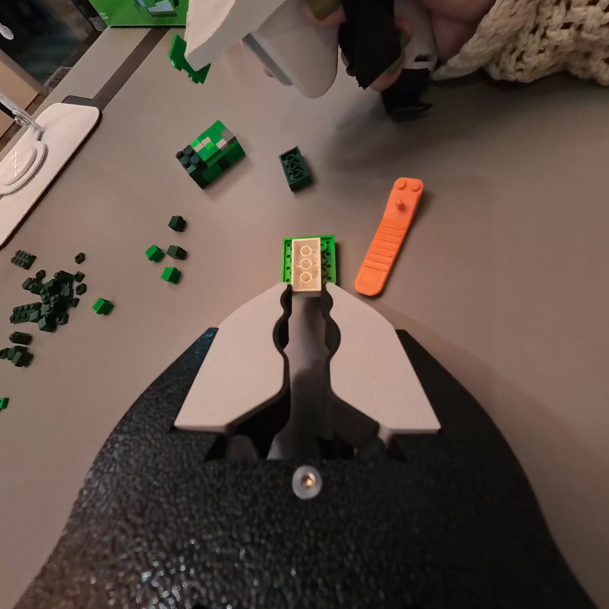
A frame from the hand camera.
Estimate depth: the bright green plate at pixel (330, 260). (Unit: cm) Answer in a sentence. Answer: The distance between the camera and the bright green plate at pixel (330, 260) comes out to 15.2 centimeters.
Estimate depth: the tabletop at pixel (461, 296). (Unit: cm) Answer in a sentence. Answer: The distance between the camera and the tabletop at pixel (461, 296) comes out to 12.9 centimeters.
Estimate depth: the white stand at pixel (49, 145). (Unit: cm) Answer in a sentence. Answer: The distance between the camera and the white stand at pixel (49, 145) comes out to 33.8 centimeters.
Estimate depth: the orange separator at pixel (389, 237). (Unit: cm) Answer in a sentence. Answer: The distance between the camera and the orange separator at pixel (389, 237) comes out to 14.5 centimeters.
